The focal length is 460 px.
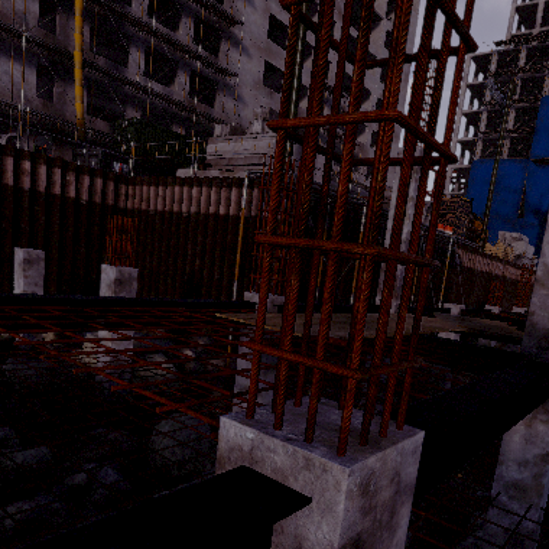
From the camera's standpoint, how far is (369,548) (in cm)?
157

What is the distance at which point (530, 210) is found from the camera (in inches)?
2427

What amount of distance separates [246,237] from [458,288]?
1724cm

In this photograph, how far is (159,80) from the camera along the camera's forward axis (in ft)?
140

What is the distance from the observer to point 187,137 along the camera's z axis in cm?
3506

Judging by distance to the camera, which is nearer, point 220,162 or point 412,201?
point 412,201

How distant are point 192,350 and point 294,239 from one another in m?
14.4

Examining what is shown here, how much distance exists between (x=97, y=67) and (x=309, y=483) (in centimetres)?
3683

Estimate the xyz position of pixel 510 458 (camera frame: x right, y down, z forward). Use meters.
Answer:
(3.08, 2.39, 5.40)

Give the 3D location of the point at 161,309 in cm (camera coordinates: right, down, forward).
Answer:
(-159, 57, 694)

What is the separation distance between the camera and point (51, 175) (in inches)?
718

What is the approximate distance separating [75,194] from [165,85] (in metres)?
26.3

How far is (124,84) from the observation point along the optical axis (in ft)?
121

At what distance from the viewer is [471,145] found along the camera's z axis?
73301 mm

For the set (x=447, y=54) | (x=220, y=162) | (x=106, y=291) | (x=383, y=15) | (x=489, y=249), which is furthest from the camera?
(x=383, y=15)

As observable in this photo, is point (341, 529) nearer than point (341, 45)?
Yes

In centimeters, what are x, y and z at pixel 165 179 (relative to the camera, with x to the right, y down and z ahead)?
(-392, -334, 1874)

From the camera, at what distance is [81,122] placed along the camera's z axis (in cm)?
3174

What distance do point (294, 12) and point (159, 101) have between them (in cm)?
4001

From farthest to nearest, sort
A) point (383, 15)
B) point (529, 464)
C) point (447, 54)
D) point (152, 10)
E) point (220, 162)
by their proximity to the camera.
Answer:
point (383, 15)
point (152, 10)
point (220, 162)
point (529, 464)
point (447, 54)

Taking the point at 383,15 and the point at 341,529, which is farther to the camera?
the point at 383,15

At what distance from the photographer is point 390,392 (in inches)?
66.7

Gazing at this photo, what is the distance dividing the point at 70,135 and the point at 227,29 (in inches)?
687
